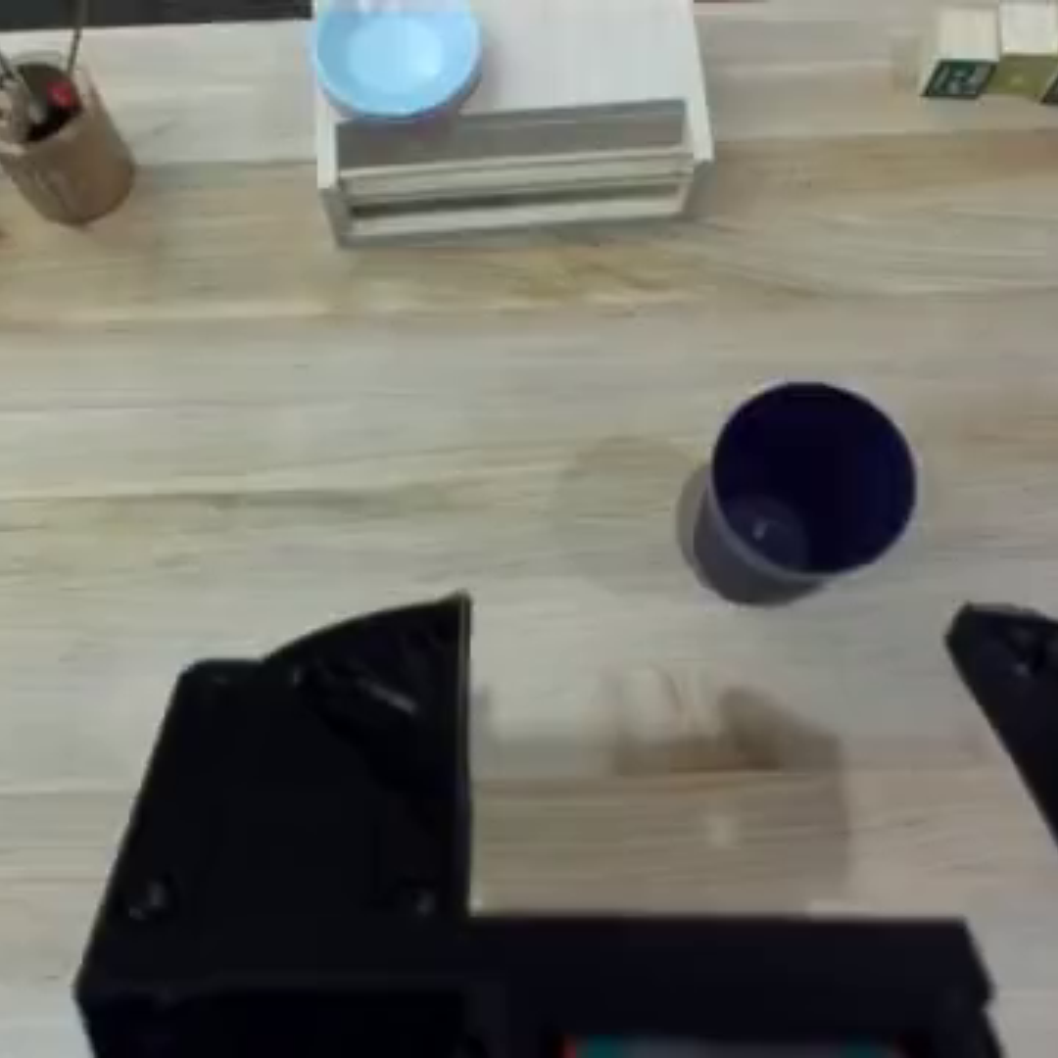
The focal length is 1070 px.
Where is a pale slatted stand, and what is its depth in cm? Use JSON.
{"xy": [577, 136], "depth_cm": 51.4}
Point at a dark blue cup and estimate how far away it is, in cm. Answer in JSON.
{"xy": [806, 501], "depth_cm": 48.3}
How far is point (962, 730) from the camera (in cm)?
47.3
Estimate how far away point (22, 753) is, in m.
0.48
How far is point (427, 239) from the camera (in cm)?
54.5
